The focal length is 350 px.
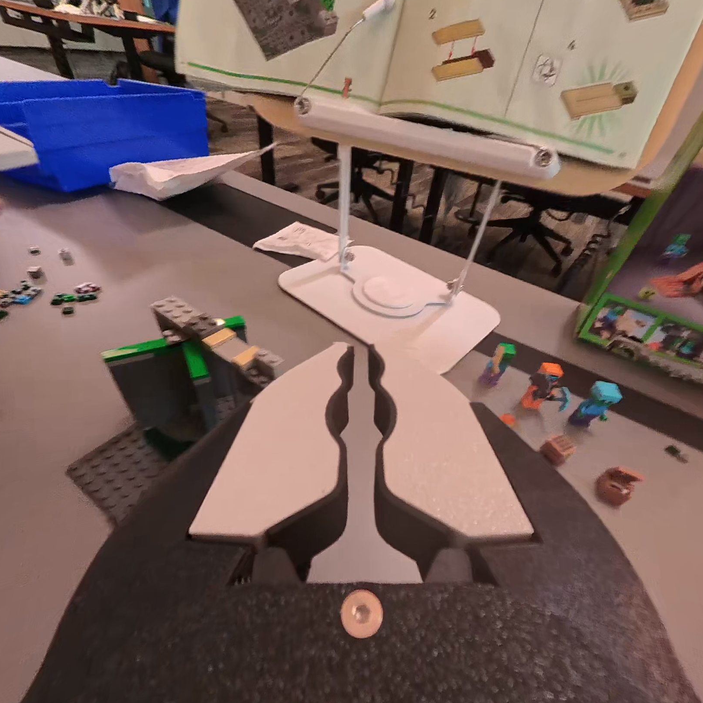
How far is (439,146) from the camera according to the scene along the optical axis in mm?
269

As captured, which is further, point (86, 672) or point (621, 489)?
point (621, 489)

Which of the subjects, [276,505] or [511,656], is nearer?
[511,656]

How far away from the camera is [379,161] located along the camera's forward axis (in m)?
2.157

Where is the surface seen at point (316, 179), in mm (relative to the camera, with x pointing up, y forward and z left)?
(1427, 2992, 280)

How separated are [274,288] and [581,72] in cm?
31.5

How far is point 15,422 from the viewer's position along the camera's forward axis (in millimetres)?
244

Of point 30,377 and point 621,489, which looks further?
point 30,377

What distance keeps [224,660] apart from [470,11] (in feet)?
1.141

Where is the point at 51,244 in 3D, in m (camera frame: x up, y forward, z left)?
(0.123, 0.423, 0.346)

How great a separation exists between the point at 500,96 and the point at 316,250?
0.860 ft

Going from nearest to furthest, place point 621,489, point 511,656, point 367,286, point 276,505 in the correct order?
point 511,656 < point 276,505 < point 621,489 < point 367,286

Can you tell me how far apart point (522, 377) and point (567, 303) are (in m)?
0.185

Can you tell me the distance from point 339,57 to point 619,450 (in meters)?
0.383

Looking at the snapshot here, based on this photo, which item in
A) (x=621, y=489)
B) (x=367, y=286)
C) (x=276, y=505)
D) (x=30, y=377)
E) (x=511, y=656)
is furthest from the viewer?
(x=367, y=286)

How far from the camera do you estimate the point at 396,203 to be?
2.039 m

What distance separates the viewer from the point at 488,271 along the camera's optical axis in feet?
1.613

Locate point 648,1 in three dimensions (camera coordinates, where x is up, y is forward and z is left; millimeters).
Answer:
(221, 226, -189)

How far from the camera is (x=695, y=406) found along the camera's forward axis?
1.062 feet

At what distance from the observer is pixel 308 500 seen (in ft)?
0.224

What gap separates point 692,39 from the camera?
0.226 meters

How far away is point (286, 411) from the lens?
0.303 feet

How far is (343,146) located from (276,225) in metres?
0.225
